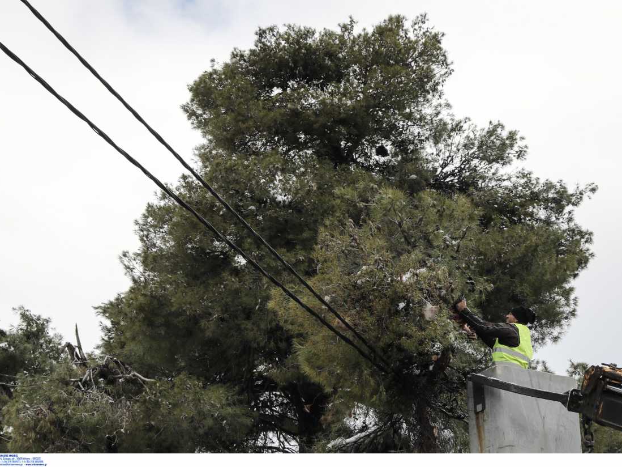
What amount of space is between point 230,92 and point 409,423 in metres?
7.32

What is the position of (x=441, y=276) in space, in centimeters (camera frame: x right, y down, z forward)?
(149, 49, 804)

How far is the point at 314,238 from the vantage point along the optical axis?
473 inches

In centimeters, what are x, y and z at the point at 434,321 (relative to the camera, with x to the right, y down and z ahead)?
(138, 98, 786)

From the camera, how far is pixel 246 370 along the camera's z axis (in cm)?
1333

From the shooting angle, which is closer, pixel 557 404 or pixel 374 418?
pixel 557 404

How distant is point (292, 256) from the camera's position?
11683 millimetres

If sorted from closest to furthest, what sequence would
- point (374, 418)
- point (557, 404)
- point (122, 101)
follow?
point (122, 101) < point (557, 404) < point (374, 418)

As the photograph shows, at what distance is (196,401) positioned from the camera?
448 inches

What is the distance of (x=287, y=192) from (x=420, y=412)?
4720 mm

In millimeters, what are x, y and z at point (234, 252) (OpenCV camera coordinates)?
(-1387, 344, 12810)

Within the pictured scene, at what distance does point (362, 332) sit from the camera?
827 cm

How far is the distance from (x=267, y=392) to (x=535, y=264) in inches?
223

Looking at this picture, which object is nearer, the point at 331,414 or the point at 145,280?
the point at 331,414

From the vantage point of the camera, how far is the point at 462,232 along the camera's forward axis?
9.26m

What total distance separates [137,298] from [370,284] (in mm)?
5834

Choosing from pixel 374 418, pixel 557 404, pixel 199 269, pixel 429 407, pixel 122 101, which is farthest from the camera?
pixel 199 269

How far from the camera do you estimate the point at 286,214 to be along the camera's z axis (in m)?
12.3

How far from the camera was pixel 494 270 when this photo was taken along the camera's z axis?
11629 mm

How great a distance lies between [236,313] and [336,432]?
2.76m

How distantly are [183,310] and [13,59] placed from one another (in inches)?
326

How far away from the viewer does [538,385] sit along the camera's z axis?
7.56 metres

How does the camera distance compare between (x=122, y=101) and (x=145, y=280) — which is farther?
(x=145, y=280)
